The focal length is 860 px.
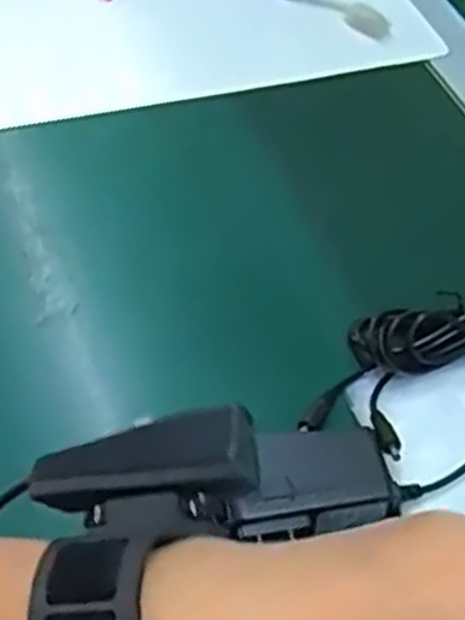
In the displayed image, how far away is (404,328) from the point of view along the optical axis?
409 mm

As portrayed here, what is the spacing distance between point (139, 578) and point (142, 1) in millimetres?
633

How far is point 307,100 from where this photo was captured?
53.5cm

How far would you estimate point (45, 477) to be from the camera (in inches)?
10.91

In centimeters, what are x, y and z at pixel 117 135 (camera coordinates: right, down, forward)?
(-6.6, -10.0, 50.1)

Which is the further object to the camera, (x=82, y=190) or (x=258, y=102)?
(x=258, y=102)

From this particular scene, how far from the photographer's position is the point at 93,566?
0.781 ft

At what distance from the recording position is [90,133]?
0.50 meters

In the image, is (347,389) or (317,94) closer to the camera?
(347,389)

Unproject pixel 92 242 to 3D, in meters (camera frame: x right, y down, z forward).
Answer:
(-0.075, -0.036, 0.463)

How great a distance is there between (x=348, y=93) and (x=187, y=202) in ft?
0.43

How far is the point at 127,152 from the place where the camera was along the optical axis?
19.56 inches

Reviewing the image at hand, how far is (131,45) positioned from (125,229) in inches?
14.60

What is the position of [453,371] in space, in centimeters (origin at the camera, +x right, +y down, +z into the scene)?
(10.5, 2.9, 40.7)

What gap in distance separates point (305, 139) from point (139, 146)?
0.10 meters

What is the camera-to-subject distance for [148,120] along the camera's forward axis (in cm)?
51.3

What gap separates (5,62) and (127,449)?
1.857 feet

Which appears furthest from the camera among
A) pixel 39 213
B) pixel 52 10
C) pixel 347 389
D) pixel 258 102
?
pixel 52 10

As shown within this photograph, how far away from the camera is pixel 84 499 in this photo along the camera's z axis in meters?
0.27

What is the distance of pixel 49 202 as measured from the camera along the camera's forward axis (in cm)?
46.7

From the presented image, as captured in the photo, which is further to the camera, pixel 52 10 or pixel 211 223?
pixel 52 10

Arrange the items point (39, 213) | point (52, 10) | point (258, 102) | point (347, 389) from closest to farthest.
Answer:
point (347, 389) < point (39, 213) < point (258, 102) < point (52, 10)

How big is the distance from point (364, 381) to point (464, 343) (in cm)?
5.3
